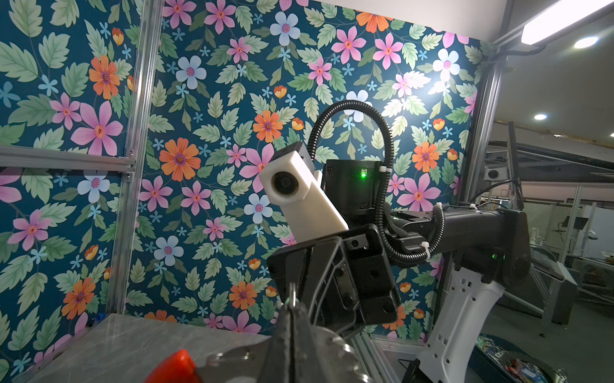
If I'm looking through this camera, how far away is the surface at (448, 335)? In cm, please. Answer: 37.6
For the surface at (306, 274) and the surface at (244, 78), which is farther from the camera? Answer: surface at (244, 78)
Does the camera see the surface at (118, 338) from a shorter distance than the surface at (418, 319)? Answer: yes
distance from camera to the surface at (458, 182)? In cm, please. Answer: 67.7
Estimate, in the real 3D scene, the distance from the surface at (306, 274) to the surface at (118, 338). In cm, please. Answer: 63.3
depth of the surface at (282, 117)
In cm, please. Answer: 63.3
